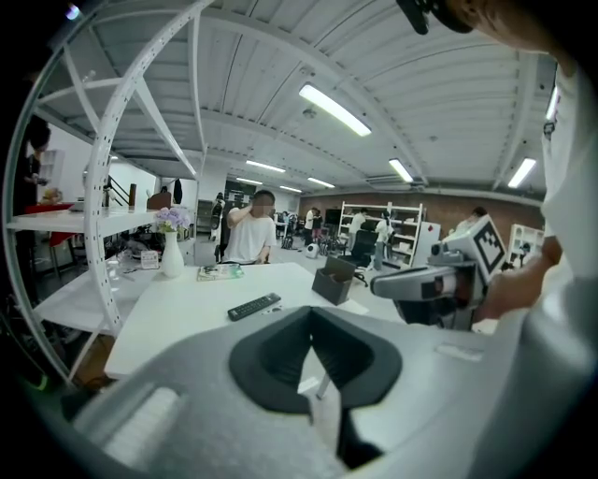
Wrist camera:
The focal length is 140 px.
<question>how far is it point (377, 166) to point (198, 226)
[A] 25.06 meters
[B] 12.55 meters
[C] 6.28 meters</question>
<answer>C</answer>
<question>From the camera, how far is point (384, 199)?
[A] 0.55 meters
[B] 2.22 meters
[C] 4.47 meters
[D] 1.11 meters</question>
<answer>C</answer>
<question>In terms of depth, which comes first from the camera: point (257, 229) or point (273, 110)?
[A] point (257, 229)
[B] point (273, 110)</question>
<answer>A</answer>
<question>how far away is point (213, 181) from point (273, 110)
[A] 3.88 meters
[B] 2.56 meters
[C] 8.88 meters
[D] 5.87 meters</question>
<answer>A</answer>
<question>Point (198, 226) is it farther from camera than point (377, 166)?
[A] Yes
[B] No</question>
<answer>A</answer>
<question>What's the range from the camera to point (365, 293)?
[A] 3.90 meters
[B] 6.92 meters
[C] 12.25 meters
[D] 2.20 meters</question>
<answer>D</answer>
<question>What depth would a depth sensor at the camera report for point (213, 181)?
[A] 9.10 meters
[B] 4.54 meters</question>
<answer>B</answer>
